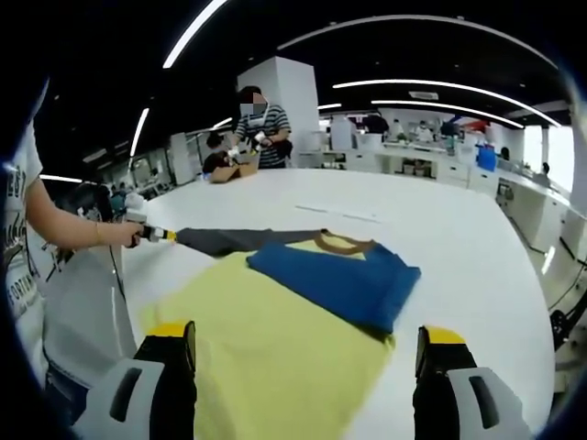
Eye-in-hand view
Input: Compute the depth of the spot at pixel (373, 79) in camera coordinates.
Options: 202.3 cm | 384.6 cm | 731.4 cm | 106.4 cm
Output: 384.6 cm
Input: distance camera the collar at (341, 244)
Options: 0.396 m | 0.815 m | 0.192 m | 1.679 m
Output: 0.396 m
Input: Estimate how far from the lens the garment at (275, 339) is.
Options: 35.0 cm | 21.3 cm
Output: 21.3 cm
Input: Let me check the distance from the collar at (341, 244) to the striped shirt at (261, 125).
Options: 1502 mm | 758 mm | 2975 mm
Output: 1502 mm
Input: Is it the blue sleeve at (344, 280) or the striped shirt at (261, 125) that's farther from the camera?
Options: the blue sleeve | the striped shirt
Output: the striped shirt
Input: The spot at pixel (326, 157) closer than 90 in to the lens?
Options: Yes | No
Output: No
